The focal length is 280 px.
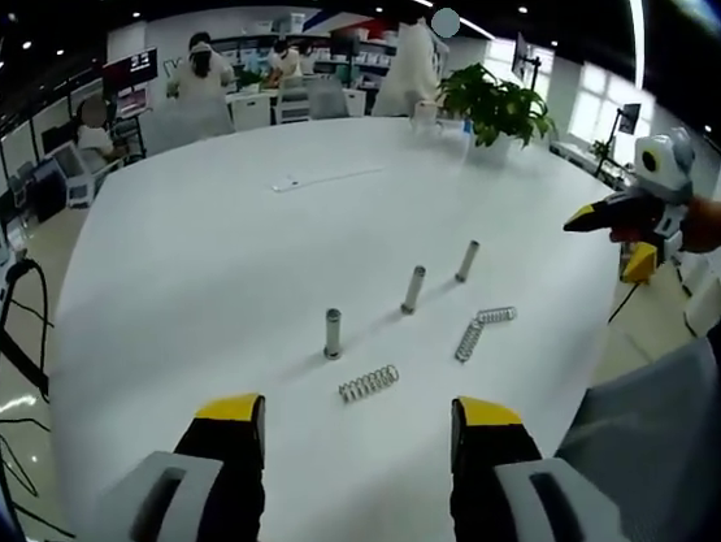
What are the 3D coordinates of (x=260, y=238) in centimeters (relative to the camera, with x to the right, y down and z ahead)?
(-14.4, -4.7, 37.5)

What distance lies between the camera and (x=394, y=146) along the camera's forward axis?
799 millimetres

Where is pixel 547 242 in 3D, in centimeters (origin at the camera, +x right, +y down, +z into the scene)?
(37.2, -5.8, 45.3)

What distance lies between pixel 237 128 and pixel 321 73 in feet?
9.986

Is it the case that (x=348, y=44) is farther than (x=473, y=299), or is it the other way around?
(x=348, y=44)

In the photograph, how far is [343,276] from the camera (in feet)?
1.084

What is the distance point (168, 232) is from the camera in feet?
1.232

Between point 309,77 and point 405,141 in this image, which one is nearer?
point 405,141

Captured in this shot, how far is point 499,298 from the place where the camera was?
0.323 m

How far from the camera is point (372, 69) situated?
4462mm

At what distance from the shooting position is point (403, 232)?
41.7 centimetres

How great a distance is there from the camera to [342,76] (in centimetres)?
345.7

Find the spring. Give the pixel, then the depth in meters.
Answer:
(370,382), 0.227 meters

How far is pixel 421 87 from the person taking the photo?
1.266 m

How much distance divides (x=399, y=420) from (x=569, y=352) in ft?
0.776

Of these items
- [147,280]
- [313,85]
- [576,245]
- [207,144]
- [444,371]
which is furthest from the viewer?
[313,85]

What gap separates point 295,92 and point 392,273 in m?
2.813

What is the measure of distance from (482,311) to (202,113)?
133.5cm
